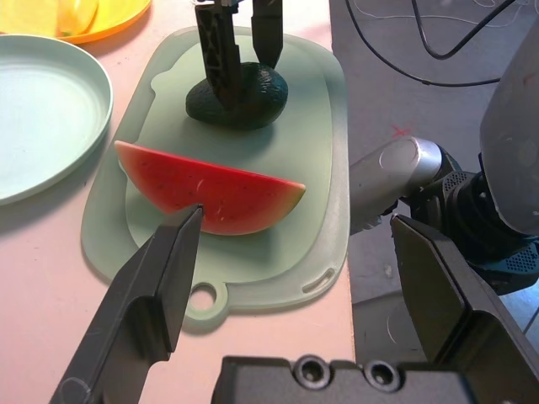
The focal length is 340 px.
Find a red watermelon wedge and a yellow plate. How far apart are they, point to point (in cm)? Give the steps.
Red watermelon wedge: at (244, 202), depth ≈ 20.2 cm
Yellow plate: at (32, 17), depth ≈ 36.2 cm
Difference in the image plane ≈ 31.6 cm
Depth difference = 36.2 - 20.2 = 16.0 cm
Straight-line distance = √(difference in the image plane² + depth difference²) = √(31.6² + 16.0²) = 35.4 cm
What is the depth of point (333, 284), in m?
0.226
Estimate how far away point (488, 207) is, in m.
0.372
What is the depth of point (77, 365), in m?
0.064
